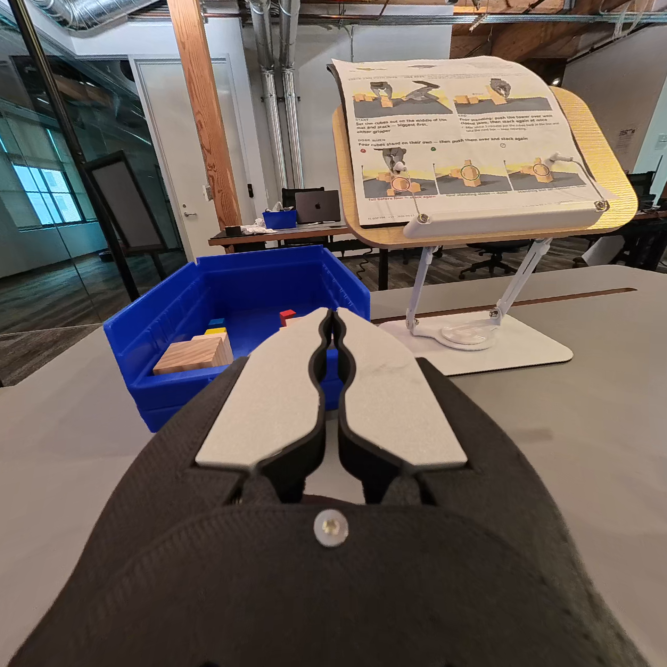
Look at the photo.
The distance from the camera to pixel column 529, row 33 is 4.5 meters.
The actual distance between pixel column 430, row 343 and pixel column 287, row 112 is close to 4.4 meters.
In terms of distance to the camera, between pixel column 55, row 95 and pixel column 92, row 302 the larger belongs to pixel column 92, row 302.
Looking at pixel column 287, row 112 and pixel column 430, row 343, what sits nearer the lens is pixel column 430, row 343.
